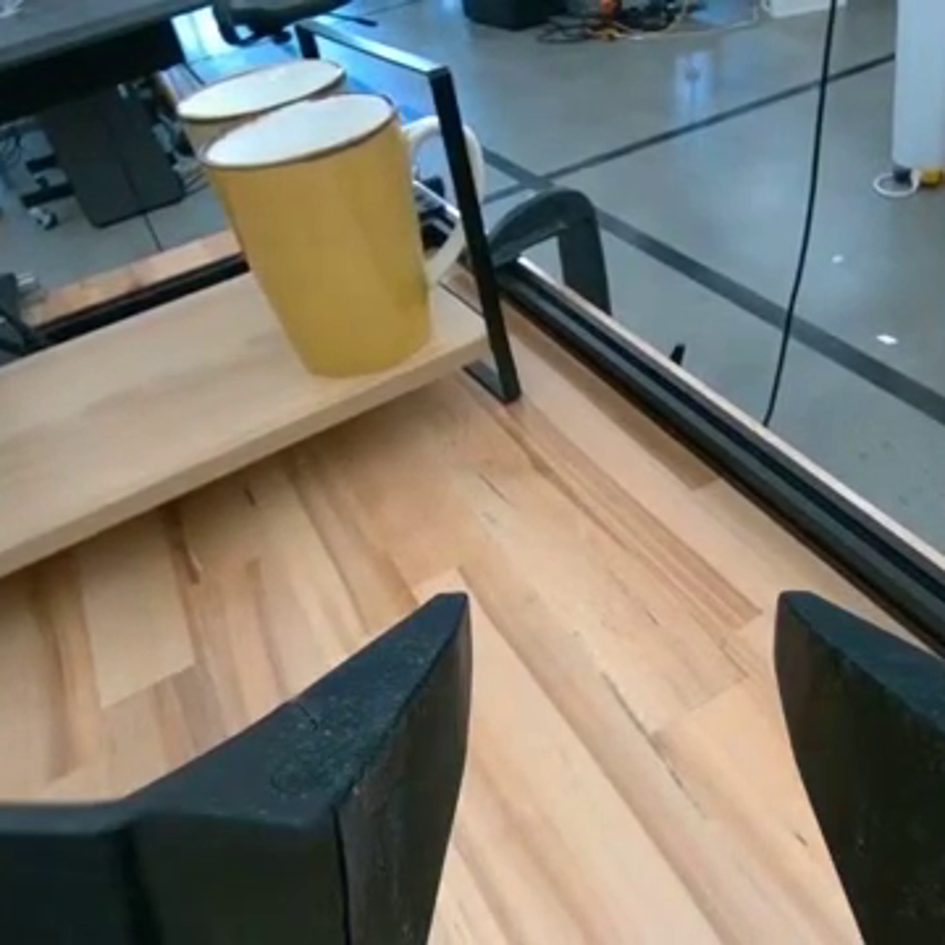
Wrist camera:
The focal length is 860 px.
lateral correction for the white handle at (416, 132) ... Left
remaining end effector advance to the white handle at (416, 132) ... 35 cm
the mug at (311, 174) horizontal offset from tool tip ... 12 cm left
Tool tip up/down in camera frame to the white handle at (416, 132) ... Up
